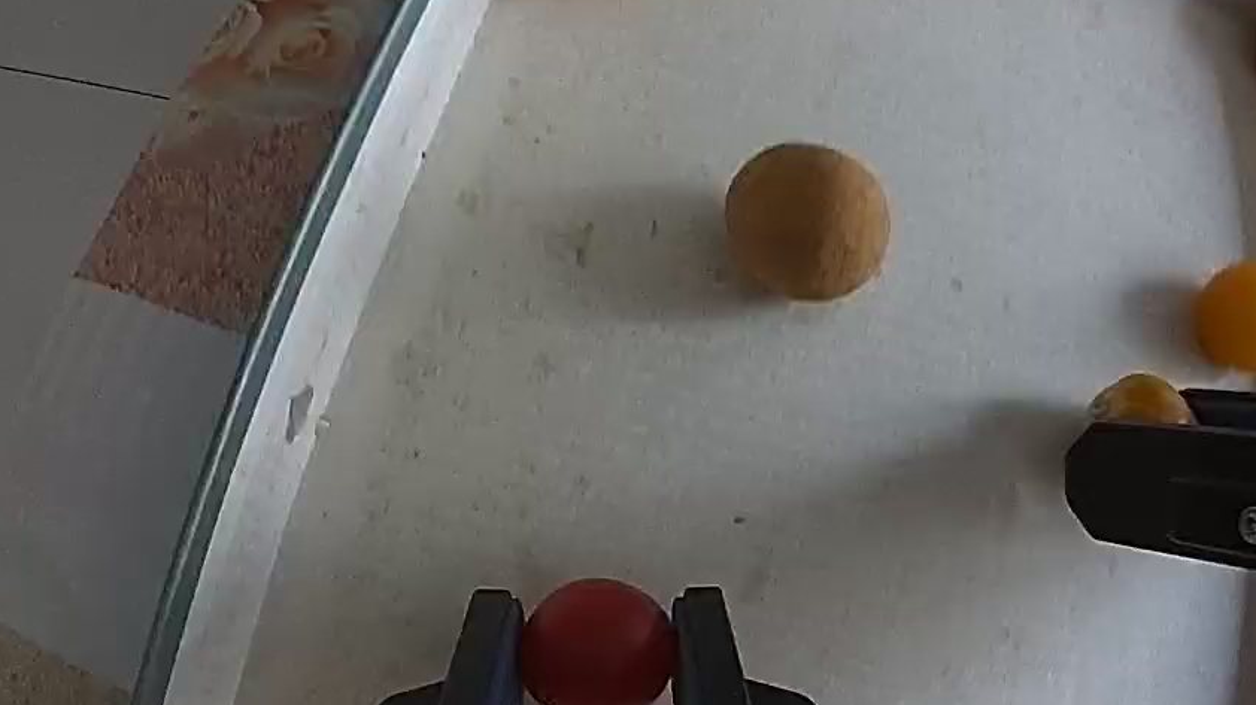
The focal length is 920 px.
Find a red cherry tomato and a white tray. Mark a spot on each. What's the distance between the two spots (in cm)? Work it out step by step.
Red cherry tomato: at (597, 650), depth ≈ 11.3 cm
White tray: at (515, 374), depth ≈ 14.3 cm
Difference across the image ≈ 3.7 cm
Depth difference = 14.3 − 11.3 = 3.0 cm
Distance = √(difference across the image² + depth difference²) = √(3.7² + 3.0²) = 4.8 cm
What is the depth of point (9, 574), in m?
0.13
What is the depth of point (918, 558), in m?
0.14
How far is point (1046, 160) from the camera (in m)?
0.16
